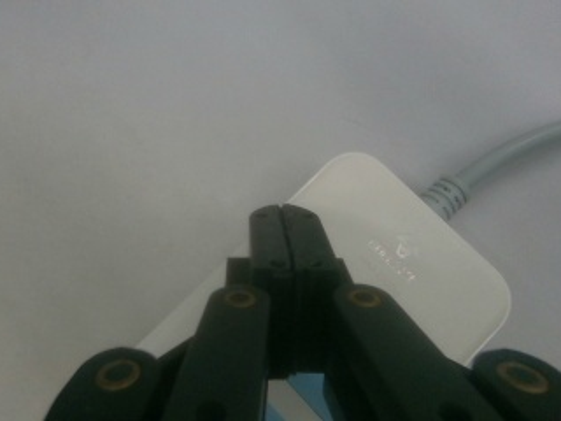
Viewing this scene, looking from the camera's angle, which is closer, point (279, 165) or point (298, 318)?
point (298, 318)

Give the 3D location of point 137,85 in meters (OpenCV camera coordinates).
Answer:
(-0.061, -0.054, 0.158)

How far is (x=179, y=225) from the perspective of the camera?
0.493ft

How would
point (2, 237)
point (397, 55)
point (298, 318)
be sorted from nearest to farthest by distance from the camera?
point (298, 318), point (2, 237), point (397, 55)

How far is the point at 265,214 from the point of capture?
103mm

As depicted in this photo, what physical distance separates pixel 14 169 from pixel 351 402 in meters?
0.158

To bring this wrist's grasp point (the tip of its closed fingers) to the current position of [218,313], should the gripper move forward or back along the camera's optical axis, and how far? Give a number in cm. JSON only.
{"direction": "back", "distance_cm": 4.5}

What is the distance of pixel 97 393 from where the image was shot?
5.1 cm

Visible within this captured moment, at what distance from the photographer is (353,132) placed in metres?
0.160

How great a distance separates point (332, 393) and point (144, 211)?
0.346ft

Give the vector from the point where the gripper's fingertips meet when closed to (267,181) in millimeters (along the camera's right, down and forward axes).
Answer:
(-4, -18, 42)

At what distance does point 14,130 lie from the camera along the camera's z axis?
0.152 metres

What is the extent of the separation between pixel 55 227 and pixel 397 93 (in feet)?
0.496

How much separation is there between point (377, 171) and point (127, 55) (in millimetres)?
117

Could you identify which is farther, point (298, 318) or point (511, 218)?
point (511, 218)

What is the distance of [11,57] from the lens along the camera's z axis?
0.158 meters

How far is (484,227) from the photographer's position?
156 mm

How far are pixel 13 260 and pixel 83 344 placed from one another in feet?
0.147

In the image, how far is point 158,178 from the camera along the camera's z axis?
6.01 inches

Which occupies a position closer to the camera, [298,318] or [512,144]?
[298,318]

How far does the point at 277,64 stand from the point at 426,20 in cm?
6.7

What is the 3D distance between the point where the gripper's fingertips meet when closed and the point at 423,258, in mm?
48

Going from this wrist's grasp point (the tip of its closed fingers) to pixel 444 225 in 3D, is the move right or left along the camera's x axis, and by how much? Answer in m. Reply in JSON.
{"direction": "right", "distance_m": 0.053}

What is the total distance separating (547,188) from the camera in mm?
159

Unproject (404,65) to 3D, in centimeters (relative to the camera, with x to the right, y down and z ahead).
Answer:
(5.2, -6.1, 16.5)

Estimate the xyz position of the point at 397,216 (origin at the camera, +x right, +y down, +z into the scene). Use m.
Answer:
(0.037, 0.002, 0.125)

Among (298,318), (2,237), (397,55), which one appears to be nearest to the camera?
(298,318)
